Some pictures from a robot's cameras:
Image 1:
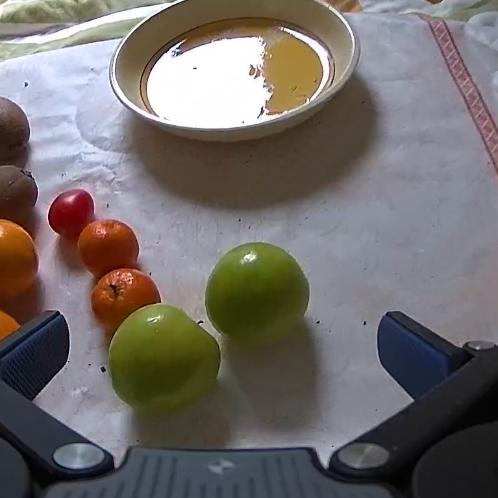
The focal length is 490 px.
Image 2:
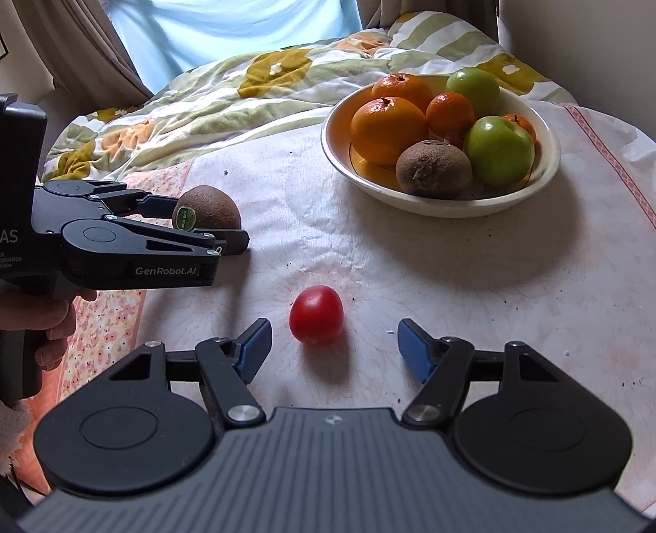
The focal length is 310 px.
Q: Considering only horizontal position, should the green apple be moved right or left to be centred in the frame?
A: left
